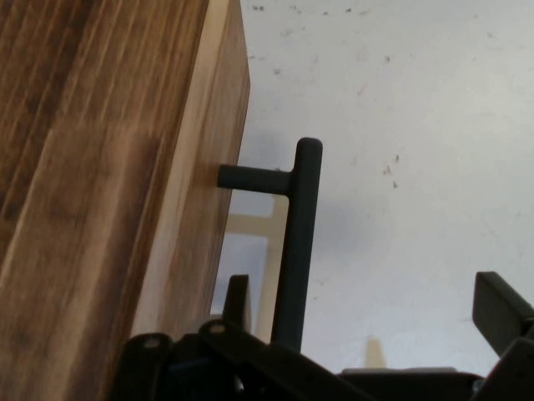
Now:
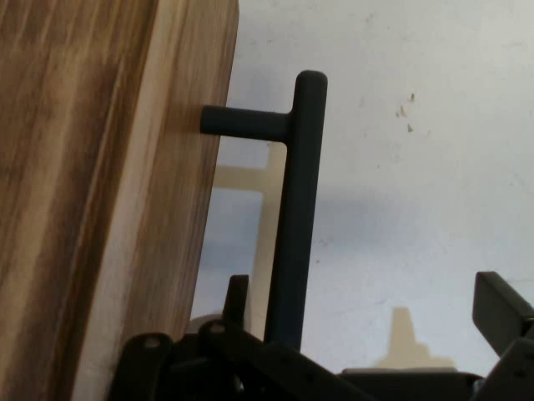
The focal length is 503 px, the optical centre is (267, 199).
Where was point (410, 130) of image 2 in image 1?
[395, 186]
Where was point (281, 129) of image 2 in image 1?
[284, 184]
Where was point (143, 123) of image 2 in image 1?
[178, 181]
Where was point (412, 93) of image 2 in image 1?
[397, 154]
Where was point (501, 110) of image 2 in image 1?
[474, 170]
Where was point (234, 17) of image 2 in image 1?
[245, 90]
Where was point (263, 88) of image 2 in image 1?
[269, 148]
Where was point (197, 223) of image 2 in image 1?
[211, 263]
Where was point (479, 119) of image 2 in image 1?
[455, 178]
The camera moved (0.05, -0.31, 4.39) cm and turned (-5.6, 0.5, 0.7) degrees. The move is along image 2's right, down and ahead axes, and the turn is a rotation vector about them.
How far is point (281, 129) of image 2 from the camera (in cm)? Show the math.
In image 1: (284, 184)
Lens distortion: small
Corrected for the turn = (284, 184) rotated by (5.6, -0.5, -0.7) degrees = (279, 134)
Disparity in y = 134 − 129 = 5 px, too small to triangulate
Depth ≈ 22.5 cm
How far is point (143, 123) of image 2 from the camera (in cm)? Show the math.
In image 1: (178, 181)
Lens distortion: small
Corrected for the turn = (178, 181) rotated by (5.6, -0.5, -0.7) degrees = (172, 133)
Disparity in x = 172 − 143 = 29 px
Pixels from centre = 172 − 267 = -95 px
Depth = (focal length × move right − pixels from centre × move ahead) / disparity = (503 × 0.05 − (-95) × 4.39) / 29 = (25.15 − (-417.05)) / 29 = 442.2 / 29 = 15.2 cm
